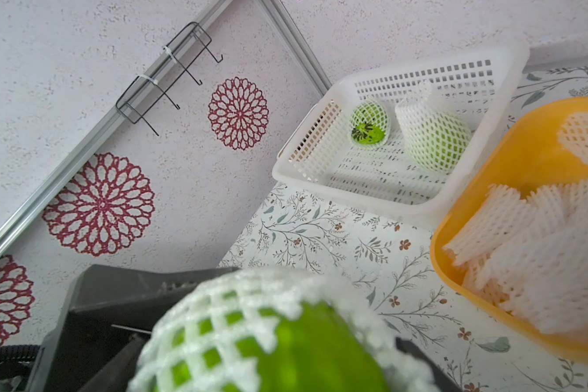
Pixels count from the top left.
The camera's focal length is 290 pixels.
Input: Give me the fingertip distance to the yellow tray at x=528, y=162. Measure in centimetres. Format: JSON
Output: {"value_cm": 42.0}
